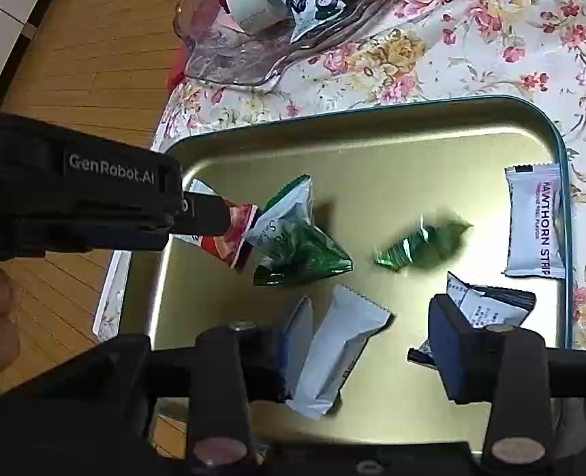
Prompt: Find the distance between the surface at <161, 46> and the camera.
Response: The z-distance from the camera to the surface at <161, 46> is 1.067 m.

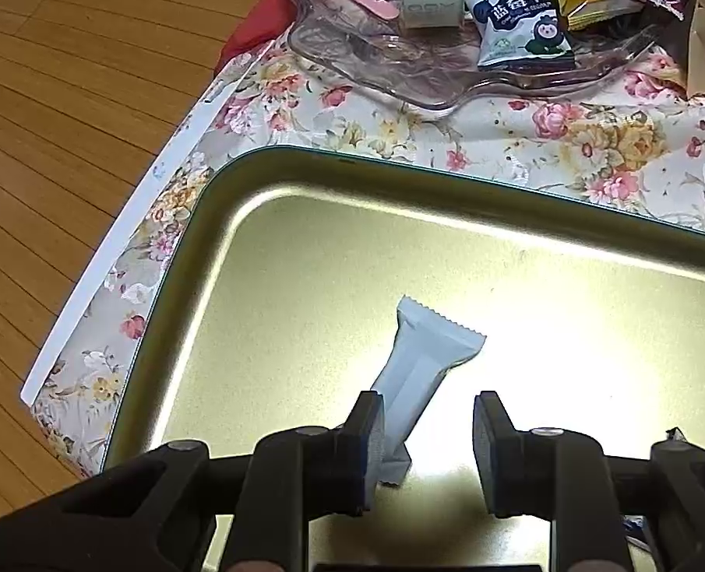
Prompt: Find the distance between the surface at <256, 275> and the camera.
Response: The z-distance from the camera to the surface at <256, 275> is 0.289 m.

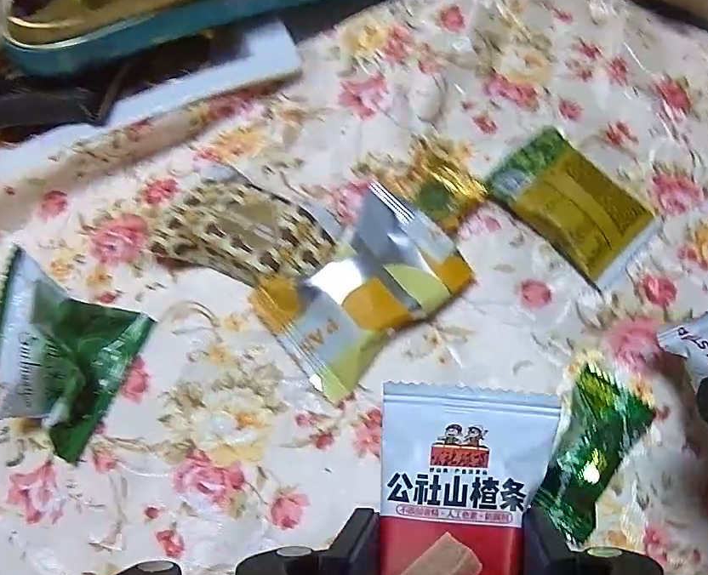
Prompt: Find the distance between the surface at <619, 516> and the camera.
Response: The z-distance from the camera to the surface at <619, 516> is 0.201 m.

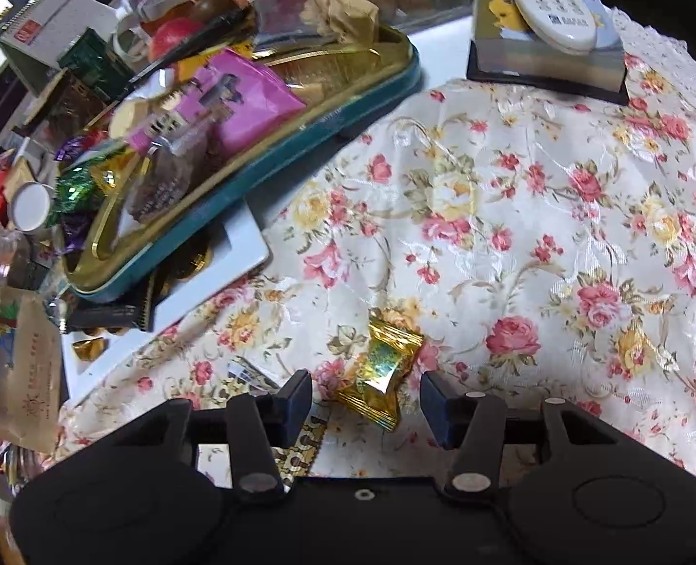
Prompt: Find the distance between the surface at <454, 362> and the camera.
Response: The z-distance from the camera to the surface at <454, 362> is 0.174 m.

